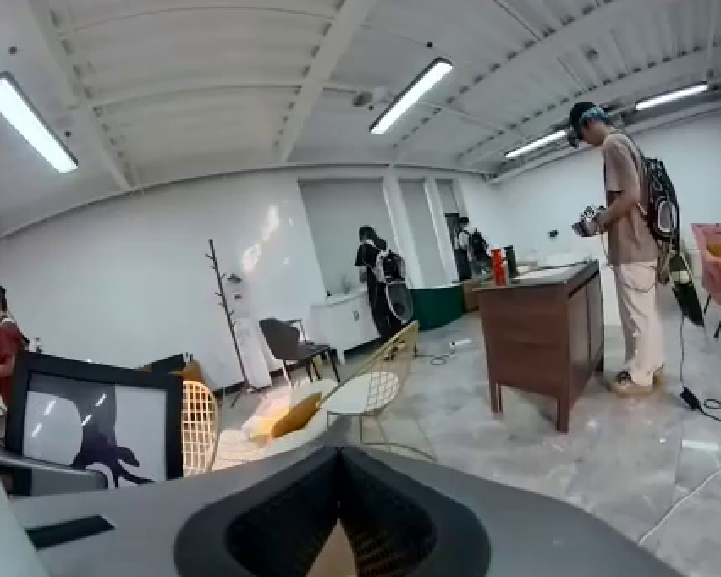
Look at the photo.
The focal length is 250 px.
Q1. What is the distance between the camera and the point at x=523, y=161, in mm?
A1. Approximately 4843 millimetres.

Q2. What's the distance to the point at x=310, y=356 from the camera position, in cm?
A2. The camera is 216.9 centimetres from the point at x=310, y=356.

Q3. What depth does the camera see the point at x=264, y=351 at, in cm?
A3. About 305.6 centimetres from the camera.

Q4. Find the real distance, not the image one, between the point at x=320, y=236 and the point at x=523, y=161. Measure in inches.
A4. 180.8 inches

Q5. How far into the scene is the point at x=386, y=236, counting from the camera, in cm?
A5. Approximately 430.8 centimetres.

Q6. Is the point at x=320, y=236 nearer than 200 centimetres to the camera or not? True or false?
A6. false

